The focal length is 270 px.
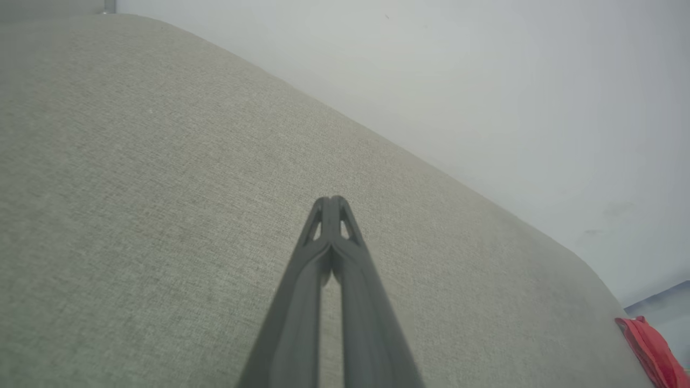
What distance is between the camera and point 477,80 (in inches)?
22.82

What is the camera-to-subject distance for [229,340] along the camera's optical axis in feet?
0.510

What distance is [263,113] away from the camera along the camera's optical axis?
326 millimetres

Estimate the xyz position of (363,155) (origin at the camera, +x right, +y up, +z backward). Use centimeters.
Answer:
(2.6, 4.4, -37.3)

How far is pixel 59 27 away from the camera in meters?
0.277

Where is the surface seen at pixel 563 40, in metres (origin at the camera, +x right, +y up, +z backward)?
(0.439, 0.296, -0.514)

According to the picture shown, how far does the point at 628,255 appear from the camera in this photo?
2.655 feet

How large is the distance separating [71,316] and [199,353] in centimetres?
6.7

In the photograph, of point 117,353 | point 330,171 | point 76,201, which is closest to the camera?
point 117,353

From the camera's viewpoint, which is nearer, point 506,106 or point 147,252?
point 147,252

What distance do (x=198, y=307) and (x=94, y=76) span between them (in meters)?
0.245

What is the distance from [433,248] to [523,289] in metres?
0.149

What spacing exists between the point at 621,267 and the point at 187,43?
1336mm

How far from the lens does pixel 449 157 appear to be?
0.694 meters

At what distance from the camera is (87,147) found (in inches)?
7.33

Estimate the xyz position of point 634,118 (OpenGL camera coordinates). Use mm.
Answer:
(668, 160, -578)

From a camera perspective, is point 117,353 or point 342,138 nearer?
point 117,353

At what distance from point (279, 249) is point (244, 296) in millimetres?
43

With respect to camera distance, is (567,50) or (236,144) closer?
(236,144)

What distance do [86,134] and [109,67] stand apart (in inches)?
4.44

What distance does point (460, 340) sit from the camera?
9.19 inches

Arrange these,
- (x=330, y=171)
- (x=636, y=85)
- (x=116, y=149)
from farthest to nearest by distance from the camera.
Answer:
(x=636, y=85) > (x=330, y=171) > (x=116, y=149)

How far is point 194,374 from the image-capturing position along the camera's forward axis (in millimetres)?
139
